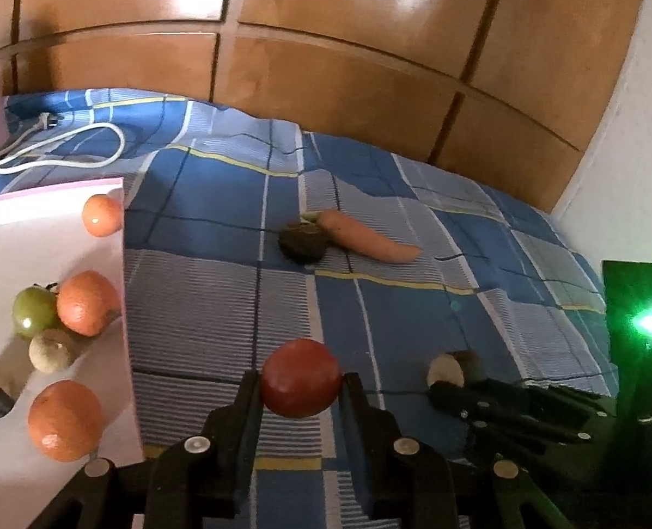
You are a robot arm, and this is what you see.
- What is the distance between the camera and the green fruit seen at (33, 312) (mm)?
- Looks like 132 mm.
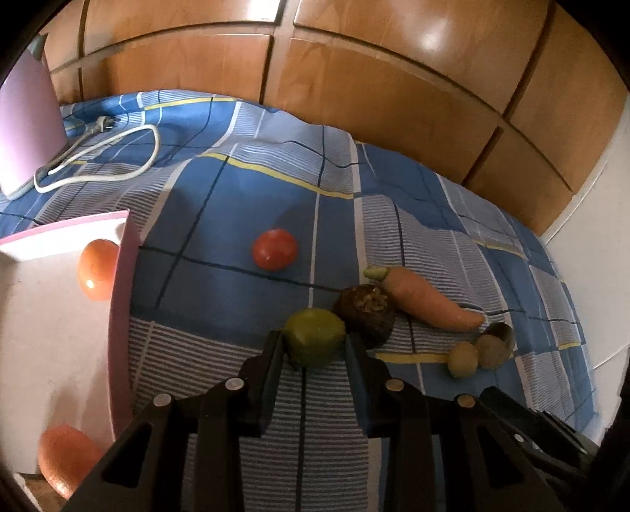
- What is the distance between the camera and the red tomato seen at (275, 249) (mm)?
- Looks like 153 mm.
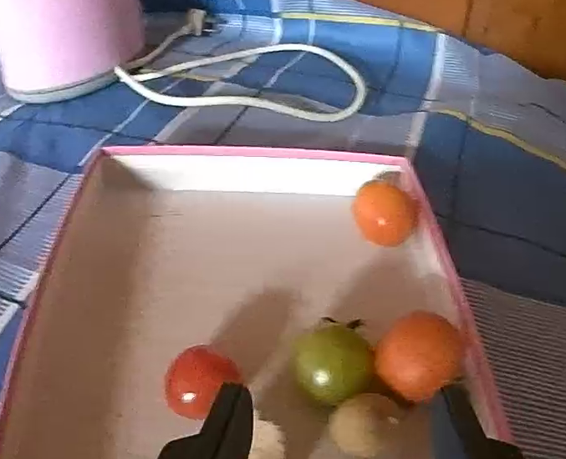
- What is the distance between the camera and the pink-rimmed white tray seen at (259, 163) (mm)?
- Looks like 296 mm.
